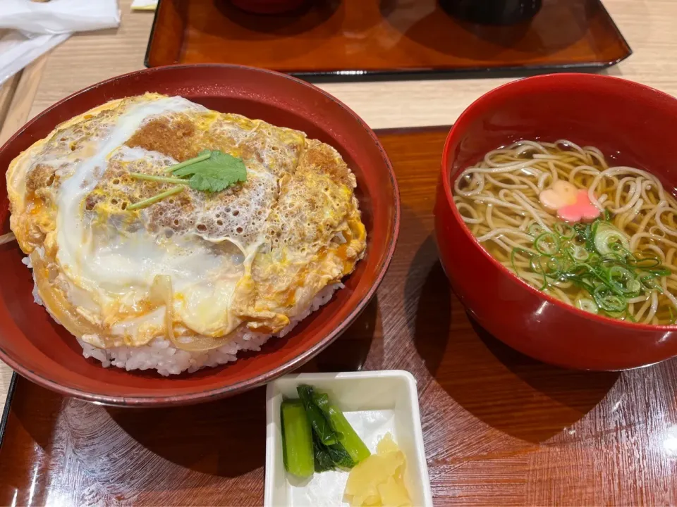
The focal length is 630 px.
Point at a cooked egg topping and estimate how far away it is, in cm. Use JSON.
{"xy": [182, 232], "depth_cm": 25.4}
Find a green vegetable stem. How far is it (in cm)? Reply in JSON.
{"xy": [197, 175], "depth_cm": 25.9}
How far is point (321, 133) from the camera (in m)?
0.31
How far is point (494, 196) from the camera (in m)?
0.30
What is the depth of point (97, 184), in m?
0.26
